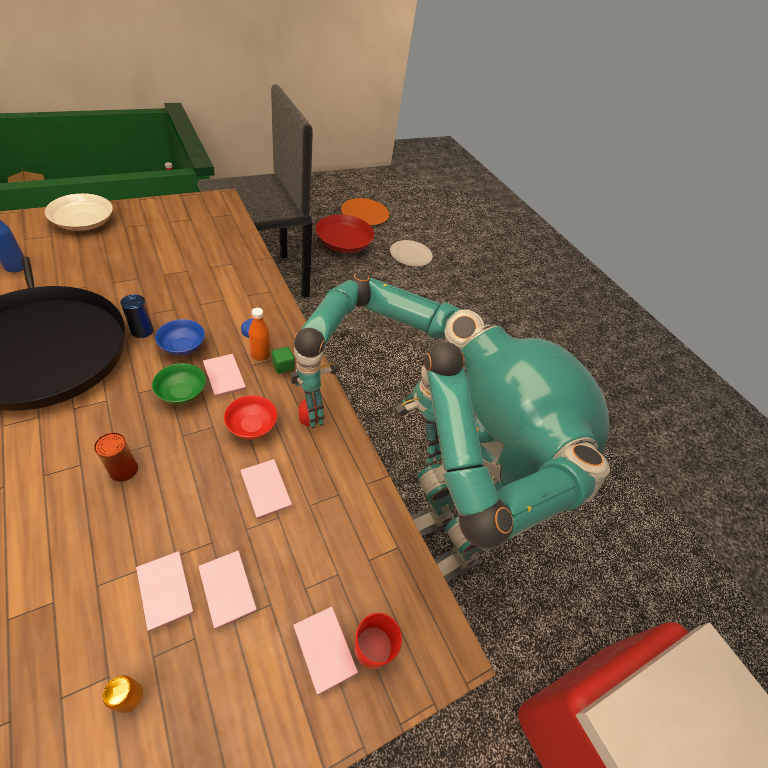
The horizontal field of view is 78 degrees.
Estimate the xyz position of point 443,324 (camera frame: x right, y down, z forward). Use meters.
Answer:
(0.160, -0.160, 1.269)

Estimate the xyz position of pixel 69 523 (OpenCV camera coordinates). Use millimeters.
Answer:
(-720, 319, 1084)

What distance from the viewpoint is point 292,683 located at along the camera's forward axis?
953mm

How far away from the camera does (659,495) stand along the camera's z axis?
2.324m

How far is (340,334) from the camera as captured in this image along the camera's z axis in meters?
2.702

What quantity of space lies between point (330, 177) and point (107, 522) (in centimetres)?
337.2

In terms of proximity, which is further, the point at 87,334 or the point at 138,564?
the point at 87,334

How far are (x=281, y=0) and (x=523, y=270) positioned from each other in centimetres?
228.6

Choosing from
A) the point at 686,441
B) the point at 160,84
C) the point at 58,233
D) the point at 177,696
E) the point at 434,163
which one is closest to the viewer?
the point at 177,696

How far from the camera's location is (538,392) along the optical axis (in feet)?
3.574

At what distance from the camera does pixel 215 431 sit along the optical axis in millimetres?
1292

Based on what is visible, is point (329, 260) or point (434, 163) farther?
point (434, 163)

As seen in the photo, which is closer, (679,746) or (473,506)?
(473,506)

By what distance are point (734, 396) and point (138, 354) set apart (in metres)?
3.207

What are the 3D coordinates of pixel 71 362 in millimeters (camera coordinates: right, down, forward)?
(-898, -62, 1360)

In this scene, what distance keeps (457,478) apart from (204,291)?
121.1 centimetres

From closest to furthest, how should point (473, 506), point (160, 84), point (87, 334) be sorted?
1. point (473, 506)
2. point (87, 334)
3. point (160, 84)

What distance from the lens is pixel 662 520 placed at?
7.335 ft

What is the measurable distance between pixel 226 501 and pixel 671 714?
129.3 centimetres

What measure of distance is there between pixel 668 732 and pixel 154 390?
1.626 meters

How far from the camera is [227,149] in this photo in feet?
11.148

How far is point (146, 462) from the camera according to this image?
1206 millimetres

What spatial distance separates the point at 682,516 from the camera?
2.266m
